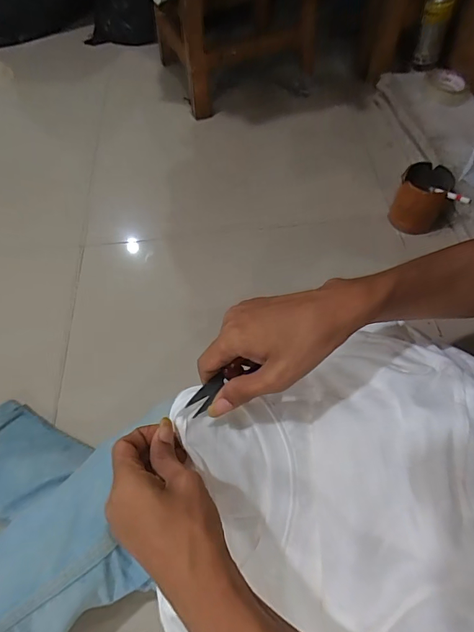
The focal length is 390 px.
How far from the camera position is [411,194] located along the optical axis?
66.6cm

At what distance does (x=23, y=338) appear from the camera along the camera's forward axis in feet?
2.14

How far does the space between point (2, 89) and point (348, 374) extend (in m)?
1.44

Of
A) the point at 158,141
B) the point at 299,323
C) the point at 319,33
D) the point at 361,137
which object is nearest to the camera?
the point at 299,323

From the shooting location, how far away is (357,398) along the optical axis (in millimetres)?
359

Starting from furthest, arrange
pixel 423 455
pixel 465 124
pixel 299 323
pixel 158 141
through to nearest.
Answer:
pixel 158 141, pixel 465 124, pixel 423 455, pixel 299 323

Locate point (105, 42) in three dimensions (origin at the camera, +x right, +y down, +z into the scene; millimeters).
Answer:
(-396, -824, 1173)

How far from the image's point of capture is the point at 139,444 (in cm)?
30.7

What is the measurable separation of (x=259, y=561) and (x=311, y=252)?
1.863 ft

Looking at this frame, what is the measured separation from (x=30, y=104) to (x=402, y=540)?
1.51 m

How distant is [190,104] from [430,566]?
3.271 ft

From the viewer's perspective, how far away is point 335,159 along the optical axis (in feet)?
2.79

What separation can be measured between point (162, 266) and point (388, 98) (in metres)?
0.65

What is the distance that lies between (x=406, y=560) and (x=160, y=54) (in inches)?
49.47

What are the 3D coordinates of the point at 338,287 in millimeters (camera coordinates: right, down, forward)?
(81, -23, 311)

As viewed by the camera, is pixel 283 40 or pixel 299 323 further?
pixel 283 40

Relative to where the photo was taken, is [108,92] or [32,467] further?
[108,92]

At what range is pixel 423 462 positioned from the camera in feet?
1.05

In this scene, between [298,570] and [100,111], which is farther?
[100,111]

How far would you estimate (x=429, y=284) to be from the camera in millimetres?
333

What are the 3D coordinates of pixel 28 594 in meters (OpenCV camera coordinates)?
(-0.191, 0.254, 0.356)

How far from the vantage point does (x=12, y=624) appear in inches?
14.15

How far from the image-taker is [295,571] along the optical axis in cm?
33.4
